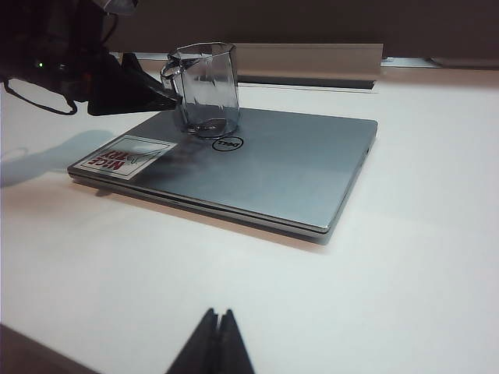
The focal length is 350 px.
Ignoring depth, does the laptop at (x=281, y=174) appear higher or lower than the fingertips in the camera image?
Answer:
In the camera image, the laptop at (x=281, y=174) appears higher than the fingertips.
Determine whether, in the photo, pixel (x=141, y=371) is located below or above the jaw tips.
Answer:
Pixel (x=141, y=371) appears below the jaw tips in the photo.
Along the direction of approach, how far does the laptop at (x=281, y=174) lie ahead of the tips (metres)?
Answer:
Still 0.260 metres.
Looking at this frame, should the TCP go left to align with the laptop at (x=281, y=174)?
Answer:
No
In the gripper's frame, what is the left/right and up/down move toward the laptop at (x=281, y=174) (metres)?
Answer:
It's 0.033 metres right and 0.102 metres down in the gripper's frame.
